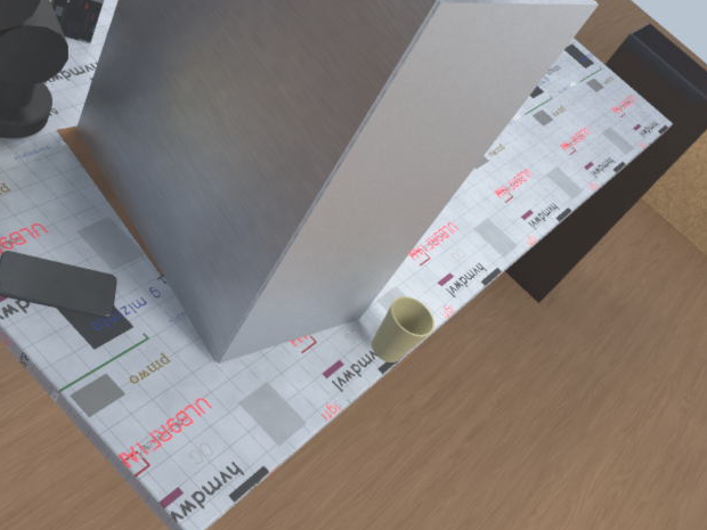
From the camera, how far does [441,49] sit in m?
0.902

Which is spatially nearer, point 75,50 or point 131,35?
point 131,35

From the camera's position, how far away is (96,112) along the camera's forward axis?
4.432 ft

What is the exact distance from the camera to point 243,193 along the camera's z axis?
1115 millimetres

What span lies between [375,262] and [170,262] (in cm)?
29.3

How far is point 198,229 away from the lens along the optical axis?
120.6 cm

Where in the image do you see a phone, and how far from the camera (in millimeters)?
(55, 284), 1197 millimeters

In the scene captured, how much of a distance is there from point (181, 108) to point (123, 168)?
0.631 feet

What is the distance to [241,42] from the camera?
3.481 ft

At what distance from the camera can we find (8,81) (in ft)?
4.136

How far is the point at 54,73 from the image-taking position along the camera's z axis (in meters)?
1.284

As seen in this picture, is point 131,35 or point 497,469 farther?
point 497,469

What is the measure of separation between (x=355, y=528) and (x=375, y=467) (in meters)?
0.193

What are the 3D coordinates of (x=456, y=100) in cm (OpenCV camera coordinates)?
(11.7, -18.6, 100.9)

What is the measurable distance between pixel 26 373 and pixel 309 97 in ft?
4.468

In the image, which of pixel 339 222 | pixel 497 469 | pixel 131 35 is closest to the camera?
pixel 339 222

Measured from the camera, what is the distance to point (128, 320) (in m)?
1.222

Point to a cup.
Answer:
(395, 336)

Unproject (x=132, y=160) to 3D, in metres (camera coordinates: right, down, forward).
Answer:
(-0.320, -0.152, 1.299)
